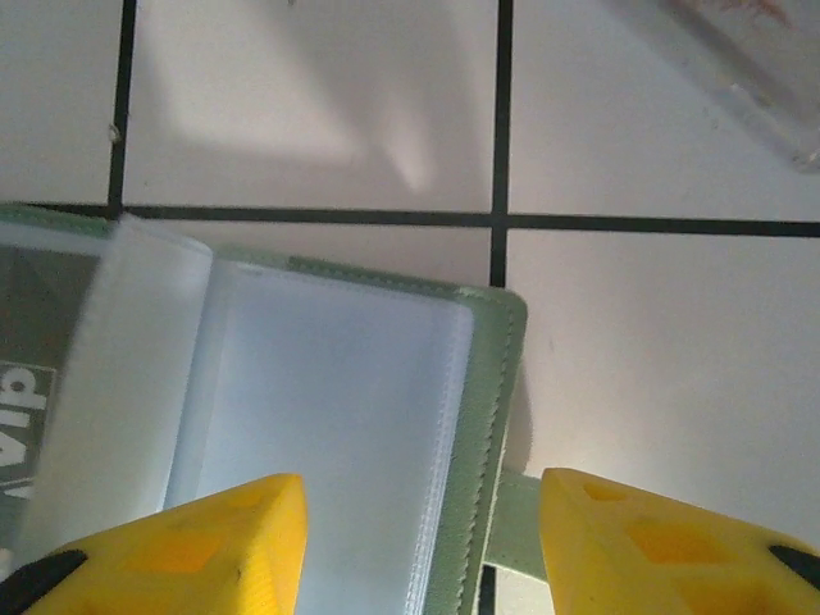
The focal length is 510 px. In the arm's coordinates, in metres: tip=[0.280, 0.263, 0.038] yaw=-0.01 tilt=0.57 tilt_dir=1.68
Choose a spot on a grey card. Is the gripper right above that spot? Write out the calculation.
Grey card: at (26, 410)
Where the gripper would land: (428, 470)
Offset right in the image: about -0.095 m
Offset up in the image: about 0.016 m
Image right, in the arm's axes = (cos(yaw), sin(yaw)) = (cos(-0.01), sin(-0.01)) = (1.000, -0.010)
Image up, in the arm's axes = (-sin(yaw), cos(yaw)) = (0.010, 1.000)
Move = offset right * image right + offset up * image up = -0.095 * (1.000, -0.010) + 0.016 * (0.010, 1.000) = (-0.095, 0.017) m
Target = tip + move = (0.280, 0.263) + (-0.095, 0.017) = (0.185, 0.280) m
Distance to move = sqrt((-0.095)^2 + 0.017^2) = 0.097 m
Lined up (within 0.02 m)? 0.097 >= 0.02, so no
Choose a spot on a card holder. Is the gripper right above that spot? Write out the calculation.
Card holder: at (493, 385)
Where the gripper would land: (428, 470)
Offset right in the image: about 0.016 m
Offset up in the image: about 0.020 m
Image right, in the arm's axes = (cos(yaw), sin(yaw)) = (cos(-0.01), sin(-0.01)) = (1.000, -0.010)
Image up, in the arm's axes = (-sin(yaw), cos(yaw)) = (0.010, 1.000)
Move = offset right * image right + offset up * image up = 0.016 * (1.000, -0.010) + 0.020 * (0.010, 1.000) = (0.016, 0.020) m
Target = tip + move = (0.280, 0.263) + (0.016, 0.020) = (0.296, 0.283) m
Distance to move = sqrt(0.016^2 + 0.020^2) = 0.026 m
Lined up (within 0.02 m)? 0.026 >= 0.02, so no
